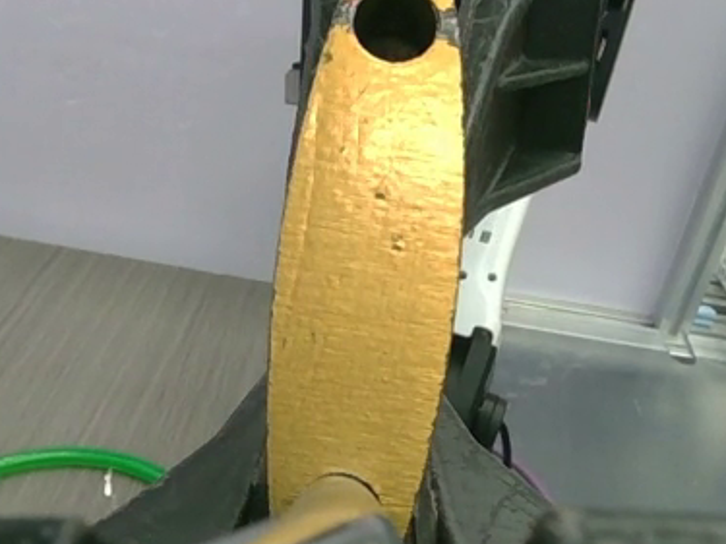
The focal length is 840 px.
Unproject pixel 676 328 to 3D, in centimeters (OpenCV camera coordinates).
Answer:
(30.4, 5.5, 81.1)

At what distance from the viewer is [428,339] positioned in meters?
0.079

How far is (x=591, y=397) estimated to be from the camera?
2.328 ft

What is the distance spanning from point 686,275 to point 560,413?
0.208 m

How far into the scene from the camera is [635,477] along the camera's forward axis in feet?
2.070

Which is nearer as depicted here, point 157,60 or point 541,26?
point 541,26

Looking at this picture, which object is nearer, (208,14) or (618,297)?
(208,14)

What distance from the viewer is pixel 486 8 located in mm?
157

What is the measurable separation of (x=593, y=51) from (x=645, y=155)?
592 mm

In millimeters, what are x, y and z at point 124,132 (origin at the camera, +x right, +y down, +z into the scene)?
(-219, -128, 769)

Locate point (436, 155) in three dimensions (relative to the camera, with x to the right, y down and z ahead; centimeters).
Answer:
(0.7, -1.1, 8.0)

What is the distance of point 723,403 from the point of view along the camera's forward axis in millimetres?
729

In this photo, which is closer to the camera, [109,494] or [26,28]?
[109,494]

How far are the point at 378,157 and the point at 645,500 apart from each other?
0.596 m

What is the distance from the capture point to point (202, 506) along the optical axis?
3.37 inches

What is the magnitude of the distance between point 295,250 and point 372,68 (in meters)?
0.019

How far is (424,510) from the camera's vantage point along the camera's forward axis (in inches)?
3.59

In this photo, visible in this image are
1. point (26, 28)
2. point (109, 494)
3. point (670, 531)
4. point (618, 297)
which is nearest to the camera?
point (670, 531)

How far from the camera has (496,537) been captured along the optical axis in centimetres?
7.6

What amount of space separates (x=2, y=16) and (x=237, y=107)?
21.6 centimetres

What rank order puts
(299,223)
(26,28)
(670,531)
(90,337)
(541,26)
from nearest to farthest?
(670,531), (299,223), (541,26), (90,337), (26,28)

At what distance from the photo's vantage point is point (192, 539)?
0.253 ft

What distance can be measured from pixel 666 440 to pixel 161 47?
1.765 ft
